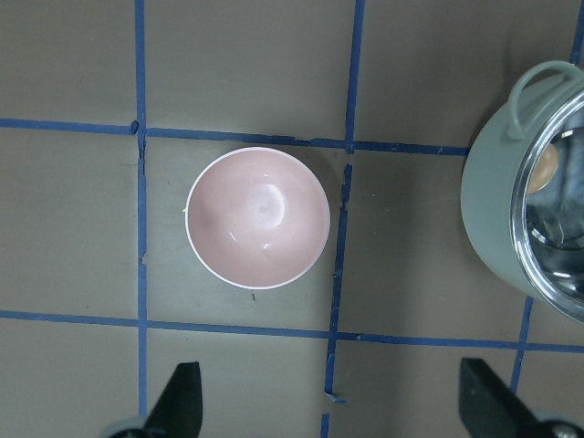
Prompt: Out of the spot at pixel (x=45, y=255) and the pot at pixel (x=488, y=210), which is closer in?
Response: the pot at pixel (x=488, y=210)

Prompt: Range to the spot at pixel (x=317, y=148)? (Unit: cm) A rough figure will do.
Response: roughly 49 centimeters

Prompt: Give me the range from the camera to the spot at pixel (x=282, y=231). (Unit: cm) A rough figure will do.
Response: roughly 49 centimeters

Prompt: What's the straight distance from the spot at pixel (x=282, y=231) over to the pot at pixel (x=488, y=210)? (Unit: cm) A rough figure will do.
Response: roughly 22 centimeters

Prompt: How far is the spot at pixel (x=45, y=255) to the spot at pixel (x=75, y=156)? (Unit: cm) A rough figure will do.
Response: roughly 13 centimeters

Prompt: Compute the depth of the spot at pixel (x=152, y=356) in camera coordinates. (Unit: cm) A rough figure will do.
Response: roughly 54 centimeters

